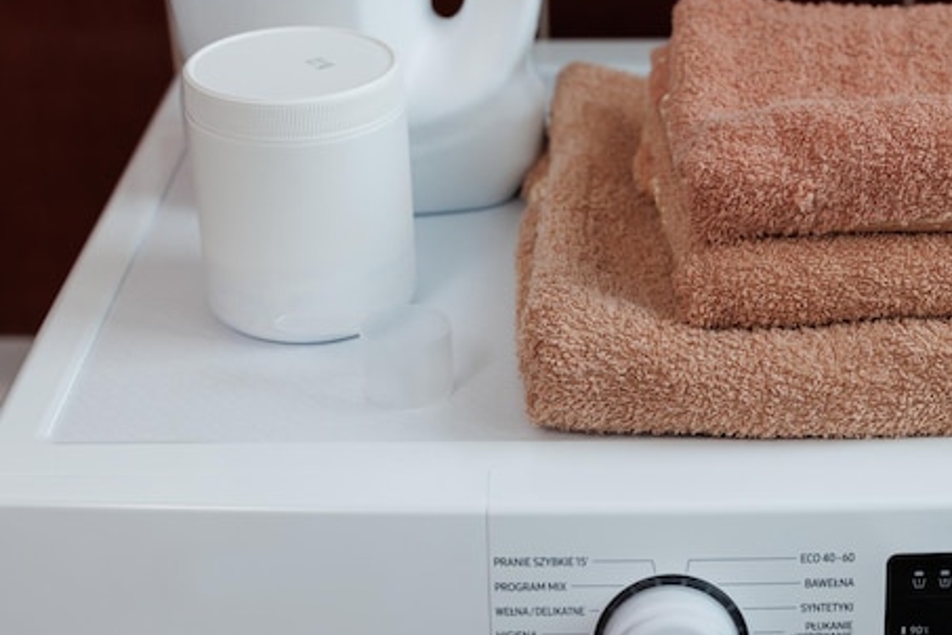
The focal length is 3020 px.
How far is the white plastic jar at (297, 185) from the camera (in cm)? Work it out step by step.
Edges: (297, 26), (297, 344)
True size ~ 13.9 cm
Size in pixels = 344 - 26 = 318 px
Depth = focal length * true size / size in pixels = 3020 * 13.9 / 318 = 132.0 cm
